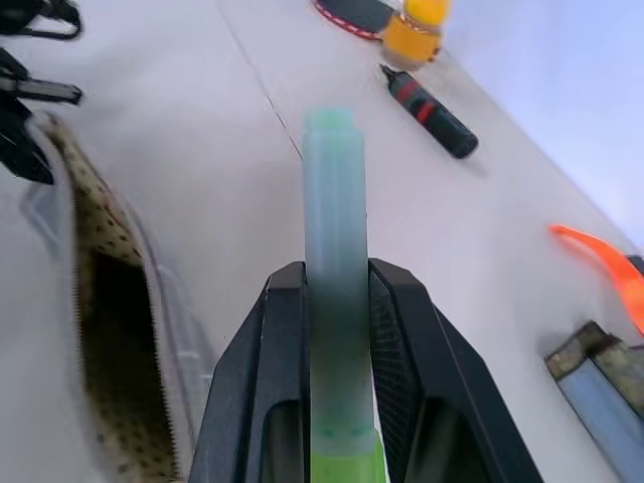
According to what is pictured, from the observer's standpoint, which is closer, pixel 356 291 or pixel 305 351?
pixel 305 351

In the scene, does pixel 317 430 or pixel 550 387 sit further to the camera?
pixel 550 387

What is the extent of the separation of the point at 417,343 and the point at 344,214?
38 mm

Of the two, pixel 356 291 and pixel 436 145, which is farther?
pixel 436 145

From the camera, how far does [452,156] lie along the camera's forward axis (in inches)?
19.96

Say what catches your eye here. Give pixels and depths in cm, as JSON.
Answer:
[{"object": "pale green marker", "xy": [334, 201], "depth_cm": 9.3}]

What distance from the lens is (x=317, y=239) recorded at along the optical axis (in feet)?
0.31

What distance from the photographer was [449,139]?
50.6 cm

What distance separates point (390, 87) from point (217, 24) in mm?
249

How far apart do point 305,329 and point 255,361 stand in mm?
10

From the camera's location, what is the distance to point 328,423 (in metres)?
0.10

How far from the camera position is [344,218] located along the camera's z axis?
0.305 feet

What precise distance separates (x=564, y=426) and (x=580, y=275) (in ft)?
0.61

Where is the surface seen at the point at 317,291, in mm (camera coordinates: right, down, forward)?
(0, 12, 92)

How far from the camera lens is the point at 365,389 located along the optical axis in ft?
0.31

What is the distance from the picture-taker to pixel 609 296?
432mm

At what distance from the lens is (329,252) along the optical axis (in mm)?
92

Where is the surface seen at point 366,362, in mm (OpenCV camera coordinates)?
(12, 29, 93)
